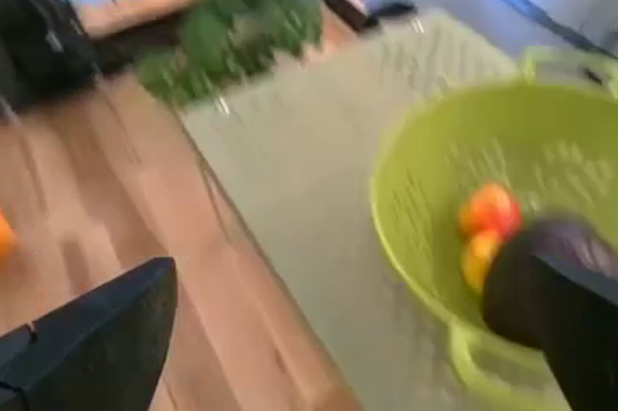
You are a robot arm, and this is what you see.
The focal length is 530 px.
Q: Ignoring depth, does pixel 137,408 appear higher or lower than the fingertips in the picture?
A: lower
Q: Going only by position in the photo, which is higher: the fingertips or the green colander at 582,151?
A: the green colander at 582,151
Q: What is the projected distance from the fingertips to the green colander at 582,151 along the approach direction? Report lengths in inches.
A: 6.3 inches
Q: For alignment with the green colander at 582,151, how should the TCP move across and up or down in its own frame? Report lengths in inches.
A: 5.0 inches to the right and 0.9 inches down
